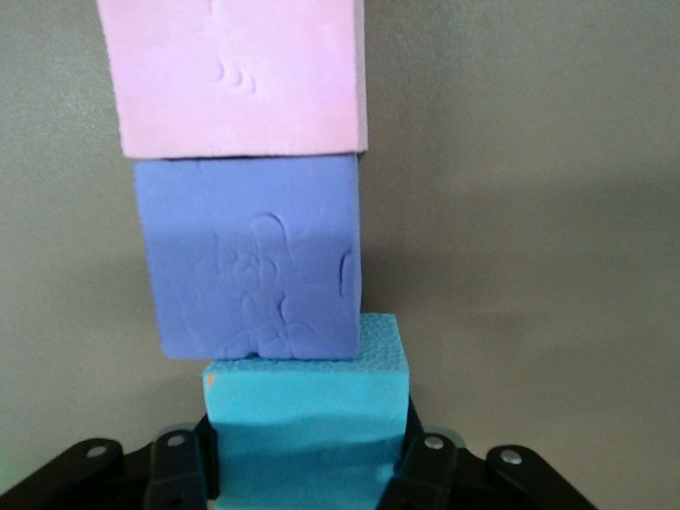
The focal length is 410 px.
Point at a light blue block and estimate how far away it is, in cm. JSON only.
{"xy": [310, 430], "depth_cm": 11.8}
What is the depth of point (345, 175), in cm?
10.4
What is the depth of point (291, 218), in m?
0.108
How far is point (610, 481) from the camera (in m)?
0.189
